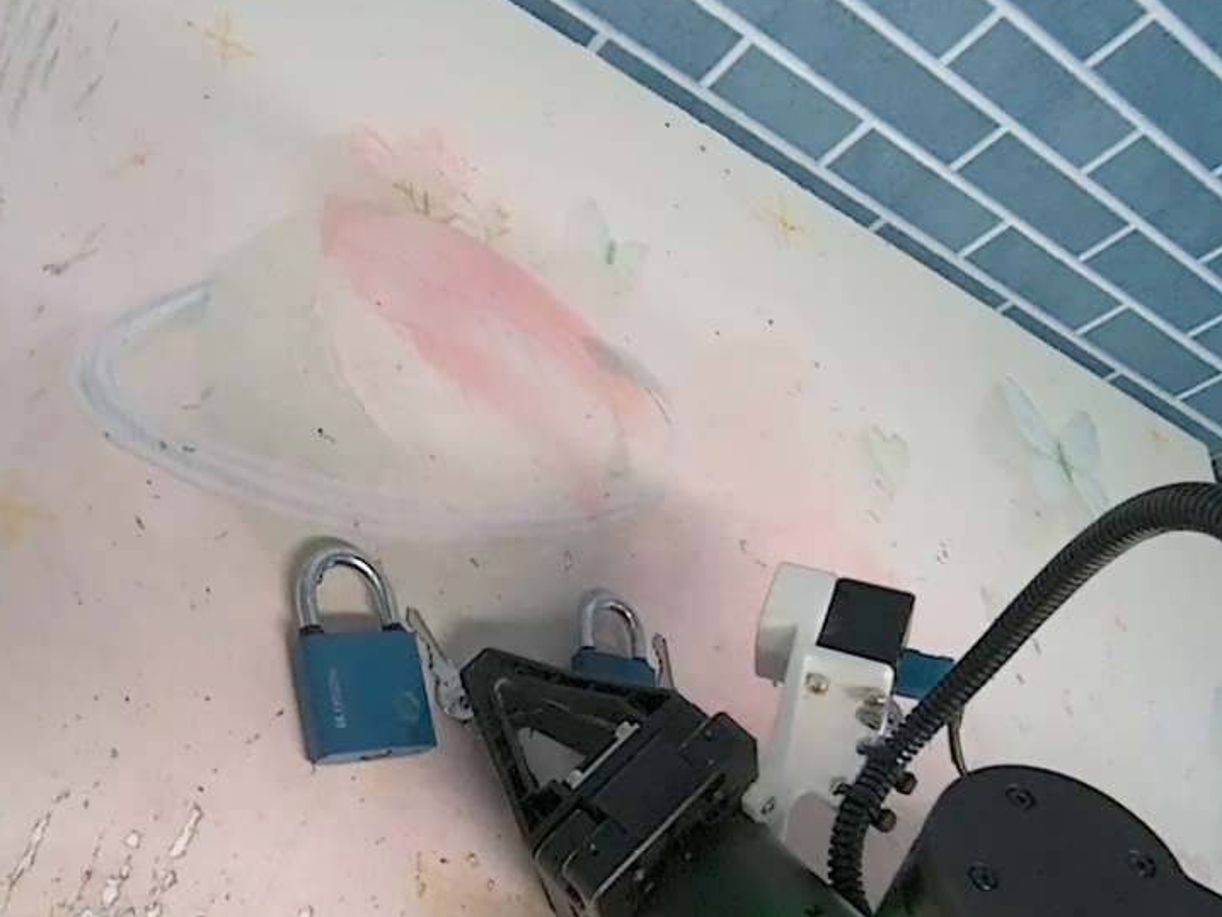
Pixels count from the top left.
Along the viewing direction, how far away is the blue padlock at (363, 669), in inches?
15.1 in.
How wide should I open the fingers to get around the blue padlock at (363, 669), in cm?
4.2 cm.
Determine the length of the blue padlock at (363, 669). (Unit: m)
0.078 m.
